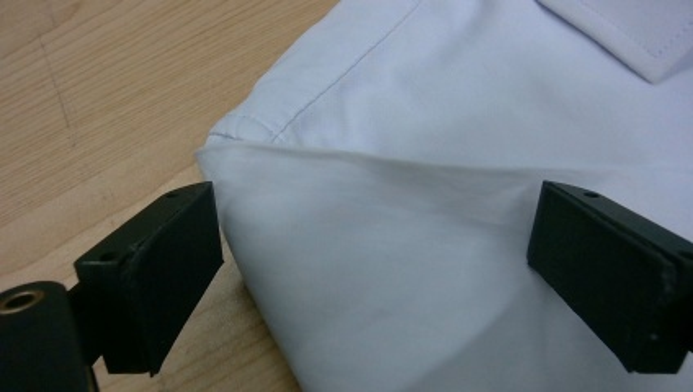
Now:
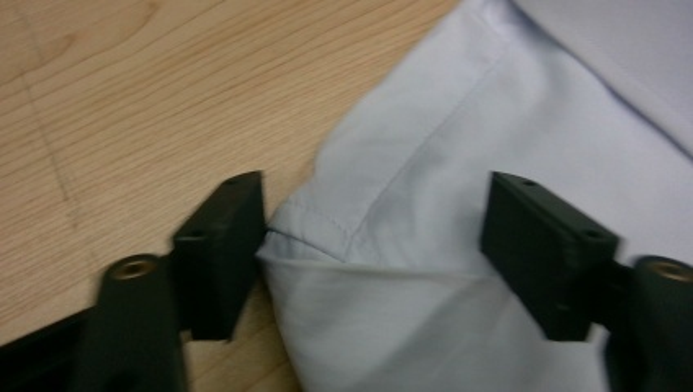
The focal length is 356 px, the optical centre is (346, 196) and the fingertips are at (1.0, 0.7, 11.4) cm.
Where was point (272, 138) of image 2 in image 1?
[232, 69]
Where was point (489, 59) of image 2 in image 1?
out of view
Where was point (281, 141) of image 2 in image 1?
[240, 71]
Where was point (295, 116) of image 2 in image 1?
[252, 51]
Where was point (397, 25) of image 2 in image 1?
out of view
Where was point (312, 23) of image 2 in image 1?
out of view
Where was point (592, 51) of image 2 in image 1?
out of view
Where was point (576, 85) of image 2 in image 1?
[507, 10]
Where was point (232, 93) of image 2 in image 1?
[203, 37]
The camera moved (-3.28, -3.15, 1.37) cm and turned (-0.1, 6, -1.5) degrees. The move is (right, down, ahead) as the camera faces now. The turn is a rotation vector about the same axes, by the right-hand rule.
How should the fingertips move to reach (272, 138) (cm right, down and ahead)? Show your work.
In image 1: (232, 69)
Lens distortion: small
Corrected for the turn = (232, 69) rotated by (0.1, -6, 1.5) degrees = (193, 60)
Shift in x = 193 - 272 = -79 px
Pixels from centre = 193 - 346 = -153 px
Depth = (focal length * move right - pixels from centre * move ahead) / shift = (356 * (-3.28) - (-153) * 1.37) / (-79) = (-1167.68 - (-209.61)) / (-79) = -958.07 / (-79) = 12.1 cm
Right of the camera = (x - centre x) * depth / focal length = (272 - 346) * 12.1 / 356 = -2.5 cm
Down from the camera = (y - centre y) * depth / focal length = (138 - 196) * 12.1 / 356 = -2.0 cm
Offset = (right, down, depth) - fingertips = (-2.5, -2.0, 12.1) - (1.0, 0.7, 11.4) = (-3.5, -2.7, 0.7) cm
If I closed now, would that point be between the fingertips? no
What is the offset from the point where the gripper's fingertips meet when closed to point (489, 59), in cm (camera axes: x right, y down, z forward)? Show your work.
In image 1: out of view, so can't triangulate
Estimated depth: about 12.6 cm
Right of the camera = (x - centre x) * depth / focal length = (489 - 346) * 12.6 / 356 = 5.1 cm
Down from the camera = (y - centre y) * depth / focal length = (59 - 196) * 12.6 / 356 = -4.8 cm
Offset = (right, down, depth) - fingertips = (5.1, -4.8, 12.6) - (1.0, 0.7, 11.4) = (4.1, -5.5, 1.2) cm
If I closed now, would that point be between the fingertips? no
